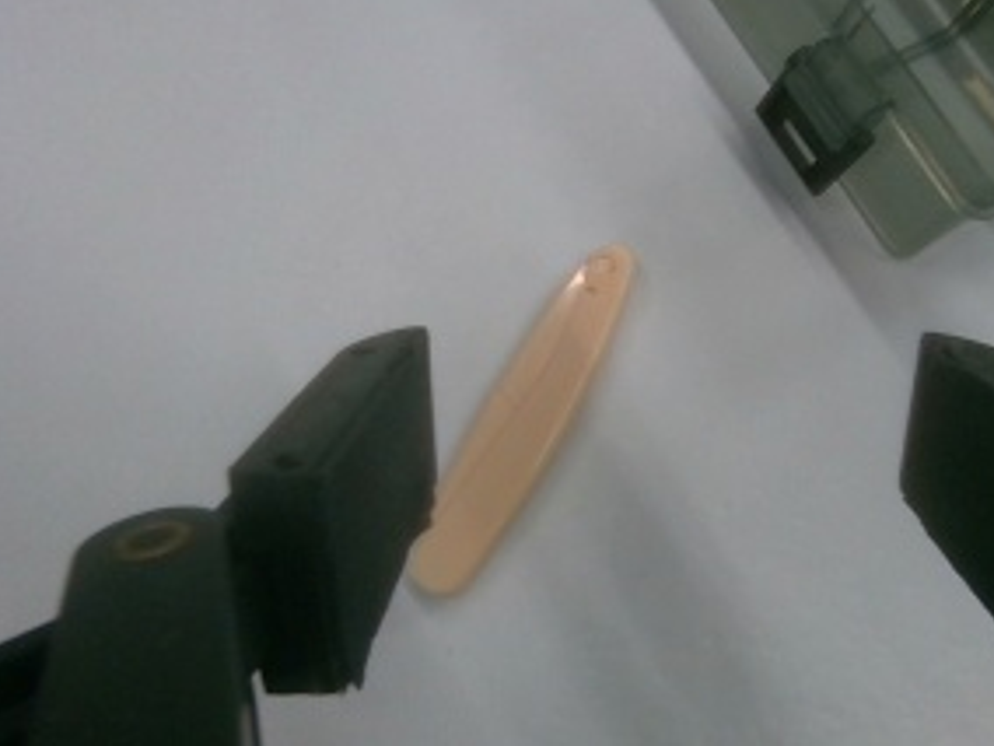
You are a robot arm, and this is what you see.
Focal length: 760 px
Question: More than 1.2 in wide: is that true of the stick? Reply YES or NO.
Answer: NO

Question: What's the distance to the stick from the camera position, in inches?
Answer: 6.3 in

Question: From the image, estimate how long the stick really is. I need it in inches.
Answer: 3.3 in

